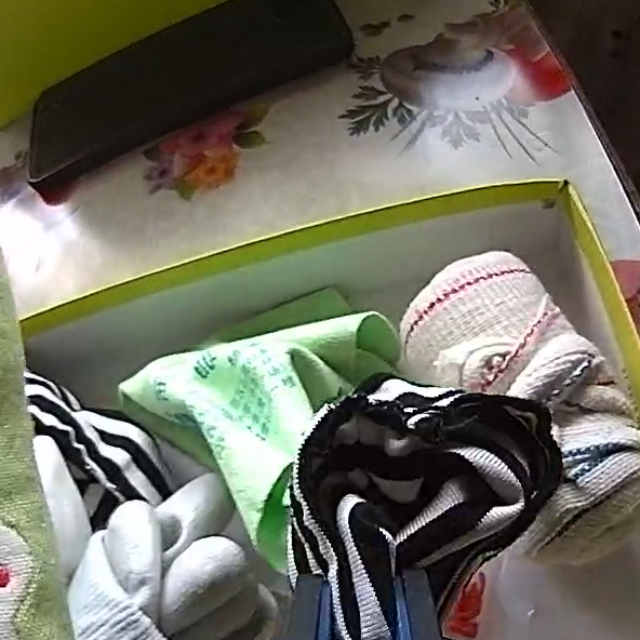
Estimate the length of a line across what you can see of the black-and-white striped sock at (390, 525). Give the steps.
Physical span ≈ 4.0 cm
Edges: (296, 460), (467, 578)
Span in the image = √((467 − 296)² + (578 − 460)²) = 208 px
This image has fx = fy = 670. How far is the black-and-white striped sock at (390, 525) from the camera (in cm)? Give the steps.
Depth = focal length × physical span ÷ span in the image = 670 × 4.0 ÷ 208 = 12.9 cm
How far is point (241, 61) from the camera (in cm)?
26.4
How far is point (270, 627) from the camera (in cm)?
17.1
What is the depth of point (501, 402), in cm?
12.7
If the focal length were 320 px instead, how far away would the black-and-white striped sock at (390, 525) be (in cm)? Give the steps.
Depth = focal length × physical span ÷ span in the image = 320 × 4.0 ÷ 208 = 6.2 cm
